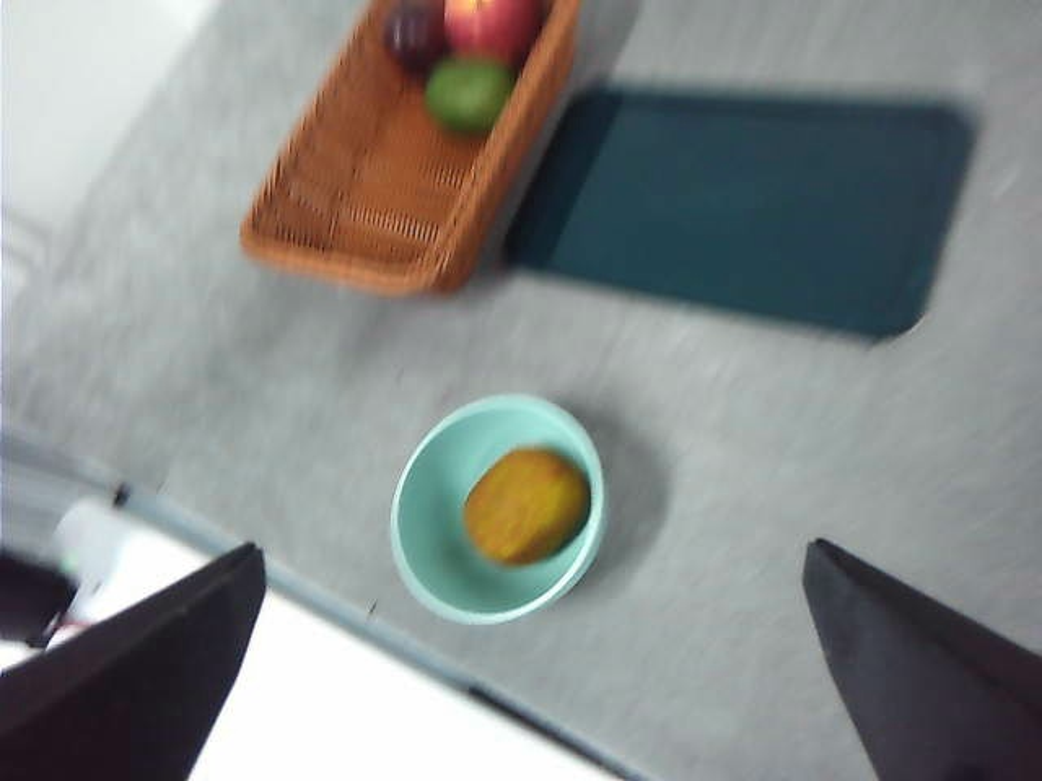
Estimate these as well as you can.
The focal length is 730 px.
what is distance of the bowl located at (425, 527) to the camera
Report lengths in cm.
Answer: 41 centimetres
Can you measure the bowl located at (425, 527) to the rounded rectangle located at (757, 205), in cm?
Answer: 28 centimetres
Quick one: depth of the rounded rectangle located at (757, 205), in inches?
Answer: 18 inches
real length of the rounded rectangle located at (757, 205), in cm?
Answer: 26 centimetres
